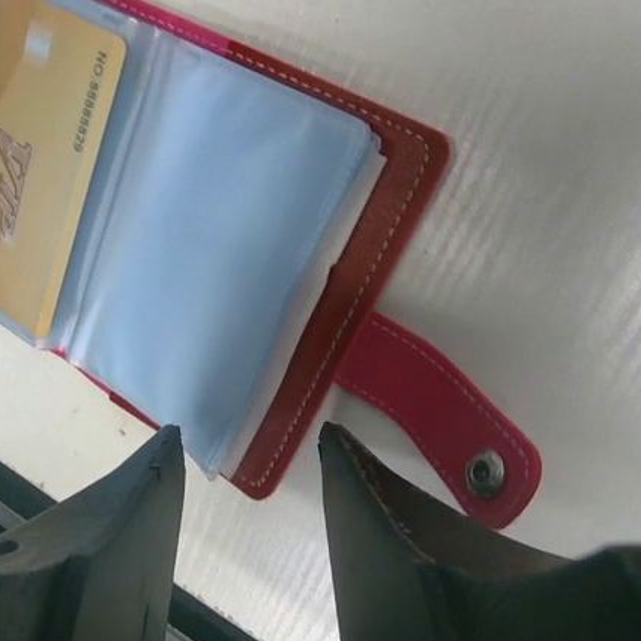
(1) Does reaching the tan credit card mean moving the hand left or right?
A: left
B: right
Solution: A
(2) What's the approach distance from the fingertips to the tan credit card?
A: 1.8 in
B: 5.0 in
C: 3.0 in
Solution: C
